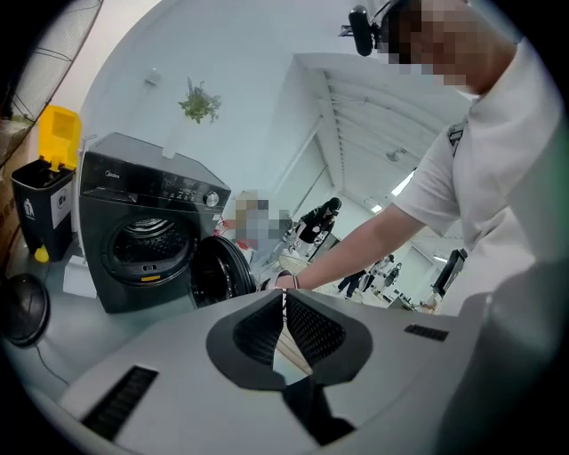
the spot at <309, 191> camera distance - 3607 mm
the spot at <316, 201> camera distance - 4570 mm
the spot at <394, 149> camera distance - 1706 mm
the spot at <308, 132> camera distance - 1968 mm
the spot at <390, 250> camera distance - 303 mm
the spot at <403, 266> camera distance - 4327 mm
